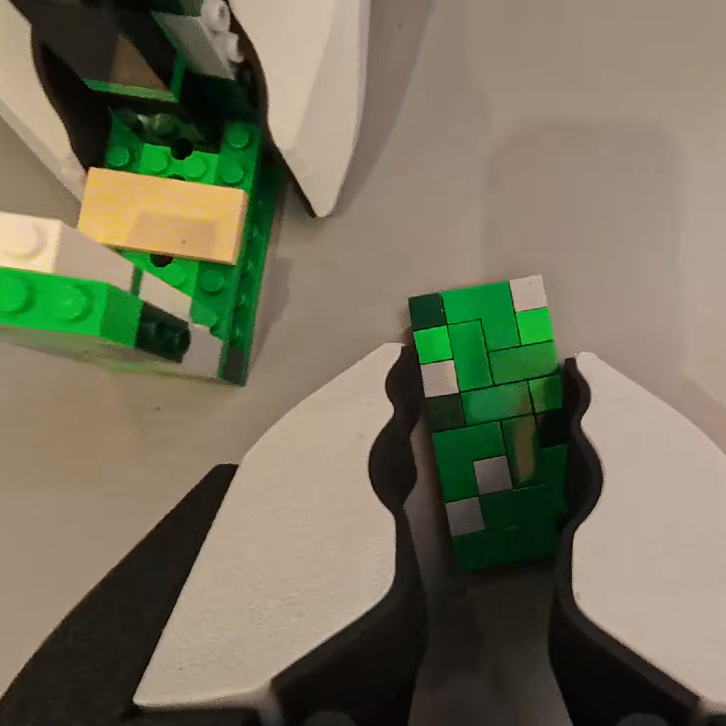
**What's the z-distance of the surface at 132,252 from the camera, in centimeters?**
I'd estimate 14.3cm.

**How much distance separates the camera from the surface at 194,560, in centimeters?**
It's roughly 8.2cm from the lens.

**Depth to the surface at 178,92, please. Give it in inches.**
The surface at 178,92 sits about 5.0in away.

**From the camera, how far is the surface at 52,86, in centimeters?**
Looks like 13.7cm.

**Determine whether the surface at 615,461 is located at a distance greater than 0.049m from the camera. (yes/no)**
yes

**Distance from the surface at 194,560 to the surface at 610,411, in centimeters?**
6.8cm

